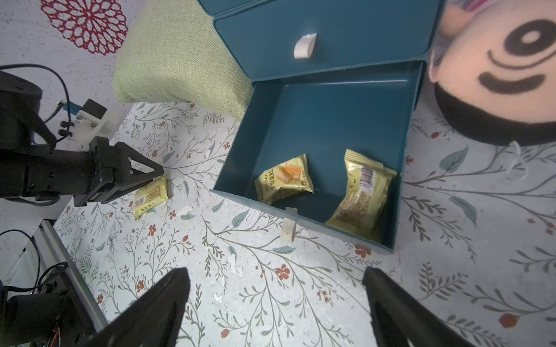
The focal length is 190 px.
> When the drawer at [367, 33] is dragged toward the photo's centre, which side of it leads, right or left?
left
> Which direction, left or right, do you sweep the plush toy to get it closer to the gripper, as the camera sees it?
left
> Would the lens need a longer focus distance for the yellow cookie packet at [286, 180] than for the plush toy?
yes
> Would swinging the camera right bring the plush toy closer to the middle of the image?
yes
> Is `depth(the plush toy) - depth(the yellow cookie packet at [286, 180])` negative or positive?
negative
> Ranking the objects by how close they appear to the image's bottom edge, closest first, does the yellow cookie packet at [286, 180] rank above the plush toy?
yes
